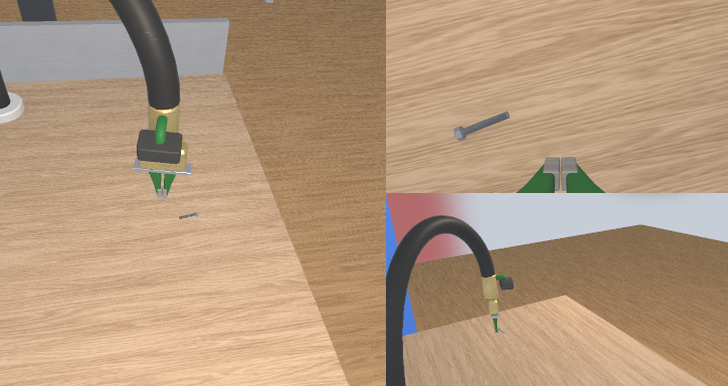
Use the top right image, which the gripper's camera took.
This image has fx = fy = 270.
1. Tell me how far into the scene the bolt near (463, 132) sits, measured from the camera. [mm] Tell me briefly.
About 171mm from the camera.
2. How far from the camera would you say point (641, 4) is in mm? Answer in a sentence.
Its depth is about 171mm.
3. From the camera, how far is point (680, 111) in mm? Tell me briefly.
Depth: 176mm.
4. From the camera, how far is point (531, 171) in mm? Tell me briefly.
179mm.
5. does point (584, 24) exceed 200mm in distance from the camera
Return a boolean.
false
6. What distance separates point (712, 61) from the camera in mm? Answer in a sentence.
The depth is 174mm.
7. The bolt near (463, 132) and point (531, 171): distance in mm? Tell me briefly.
Looks like 50mm.
